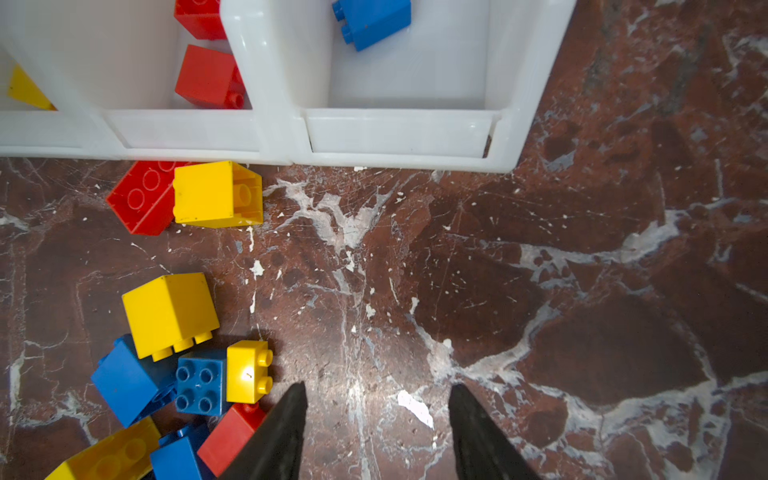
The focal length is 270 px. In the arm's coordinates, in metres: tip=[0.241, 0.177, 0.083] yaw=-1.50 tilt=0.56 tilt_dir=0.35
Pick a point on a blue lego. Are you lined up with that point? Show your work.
Blue lego: at (372, 21)
Spot straight below the gripper: (397, 337)
Offset right in the image ≈ -0.012 m
Offset up in the image ≈ 0.178 m
Image right, in the arm's axes = (cos(yaw), sin(yaw)) = (cos(-1.50), sin(-1.50)) = (0.071, -0.997)
Image up, in the arm's axes = (-sin(yaw), cos(yaw)) = (0.997, 0.071)
Move = offset right × image right + offset up × image up = -0.012 × (0.071, -0.997) + 0.178 × (0.997, 0.071) = (0.177, 0.025) m
New position = tip + move = (0.241, 0.177) + (0.177, 0.025) = (0.418, 0.202) m
Distance to move = √(0.177² + 0.025²) = 0.179 m
Lined up (within 0.02 m)? 0.179 ≥ 0.02, so no
